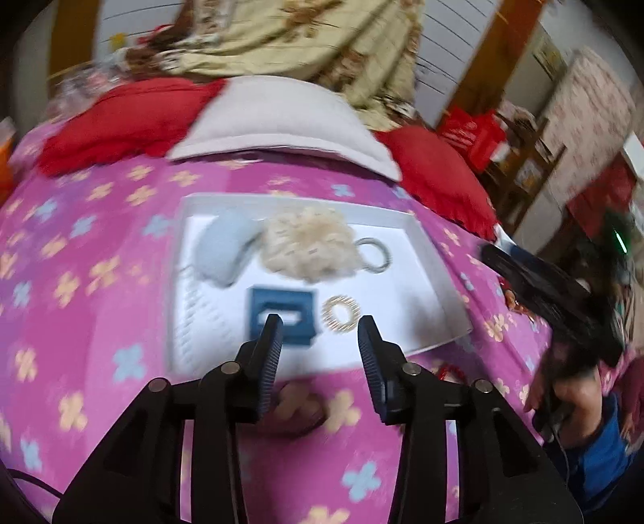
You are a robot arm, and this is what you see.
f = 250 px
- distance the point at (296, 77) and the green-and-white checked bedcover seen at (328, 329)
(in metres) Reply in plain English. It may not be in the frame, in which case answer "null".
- null
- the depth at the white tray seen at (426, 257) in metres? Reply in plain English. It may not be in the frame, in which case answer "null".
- The distance from the camera to the white tray seen at (426, 257) is 0.352 m.
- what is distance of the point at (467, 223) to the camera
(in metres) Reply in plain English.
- From where the picture was taken, the point at (467, 223) is about 0.492 m away.
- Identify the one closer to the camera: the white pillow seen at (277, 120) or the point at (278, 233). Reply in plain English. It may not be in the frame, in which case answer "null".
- Of the point at (278, 233) and the white pillow seen at (277, 120), the one nearer the lens is the point at (278, 233).
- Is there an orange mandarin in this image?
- no
